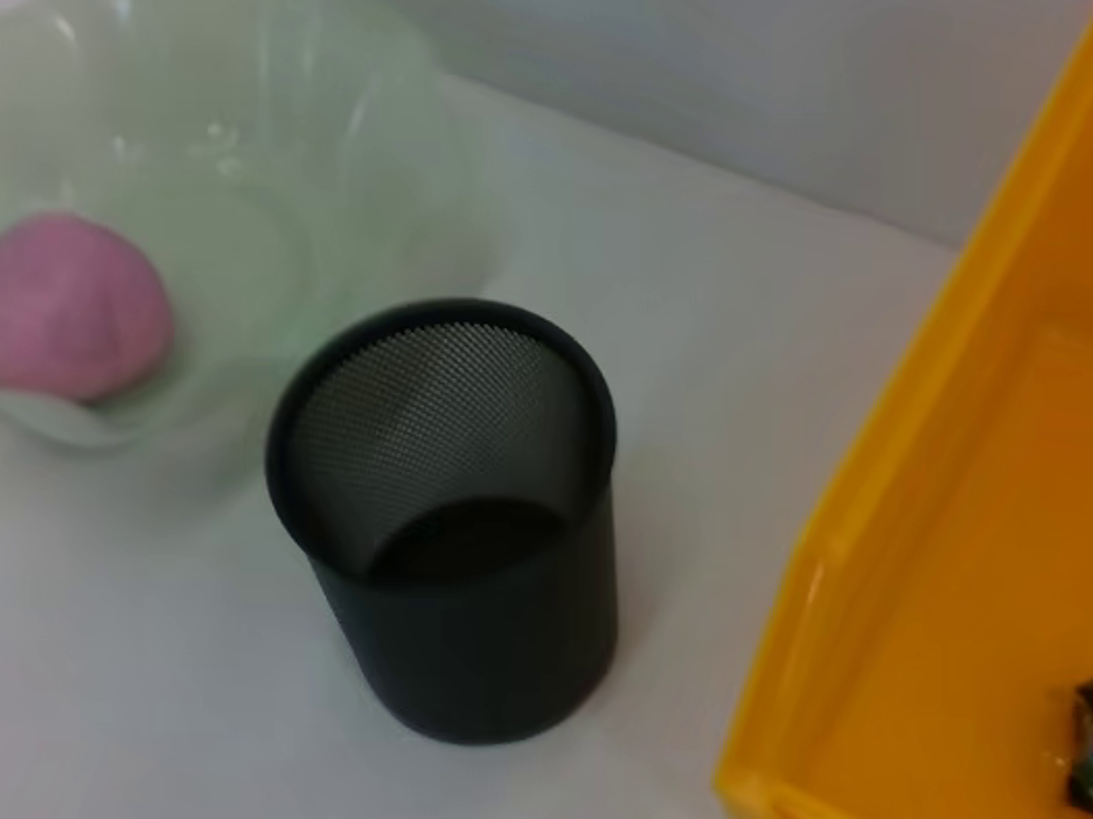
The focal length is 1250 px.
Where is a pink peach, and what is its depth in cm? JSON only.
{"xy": [61, 306], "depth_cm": 39.0}
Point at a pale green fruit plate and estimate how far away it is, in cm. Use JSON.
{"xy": [323, 129], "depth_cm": 47.4}
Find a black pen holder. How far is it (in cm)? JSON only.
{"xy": [456, 526], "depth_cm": 38.7}
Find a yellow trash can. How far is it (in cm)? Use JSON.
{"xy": [923, 630], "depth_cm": 35.8}
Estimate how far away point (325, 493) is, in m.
0.33
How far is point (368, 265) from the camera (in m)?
0.45
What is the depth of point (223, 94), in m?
0.48
